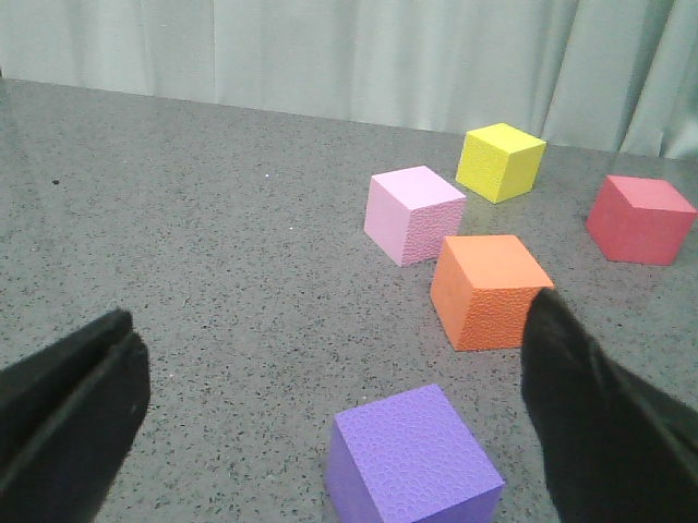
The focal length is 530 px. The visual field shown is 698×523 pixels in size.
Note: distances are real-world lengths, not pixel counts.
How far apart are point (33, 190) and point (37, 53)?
304 mm

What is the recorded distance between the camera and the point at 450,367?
1.228 feet

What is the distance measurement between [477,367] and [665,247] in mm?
249

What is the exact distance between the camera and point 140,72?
2.345 ft

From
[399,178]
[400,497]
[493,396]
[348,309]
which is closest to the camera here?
[400,497]

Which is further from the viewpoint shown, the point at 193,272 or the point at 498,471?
the point at 193,272

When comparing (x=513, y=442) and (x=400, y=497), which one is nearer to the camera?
(x=400, y=497)

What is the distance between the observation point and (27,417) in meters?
0.066

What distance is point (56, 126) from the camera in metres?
0.624

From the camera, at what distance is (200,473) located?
29.3cm

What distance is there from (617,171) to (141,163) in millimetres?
568

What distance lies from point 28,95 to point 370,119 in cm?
44.0

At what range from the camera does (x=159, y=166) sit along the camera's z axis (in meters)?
0.572

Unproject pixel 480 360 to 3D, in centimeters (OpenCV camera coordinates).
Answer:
(9.3, 8.8, 38.3)

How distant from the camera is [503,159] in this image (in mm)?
549

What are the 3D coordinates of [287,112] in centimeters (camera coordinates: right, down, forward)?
(-8.5, -17.0, 73.0)

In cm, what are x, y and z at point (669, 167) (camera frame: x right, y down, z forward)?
(41.8, -9.2, 70.6)

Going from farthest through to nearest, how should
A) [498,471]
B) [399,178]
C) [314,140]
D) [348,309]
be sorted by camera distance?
[314,140] > [399,178] > [348,309] > [498,471]

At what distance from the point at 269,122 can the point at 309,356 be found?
40.7cm

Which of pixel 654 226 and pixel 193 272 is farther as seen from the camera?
pixel 654 226

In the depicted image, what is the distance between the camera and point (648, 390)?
2.95 inches

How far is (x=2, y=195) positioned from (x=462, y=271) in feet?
1.385

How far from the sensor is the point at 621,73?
671mm
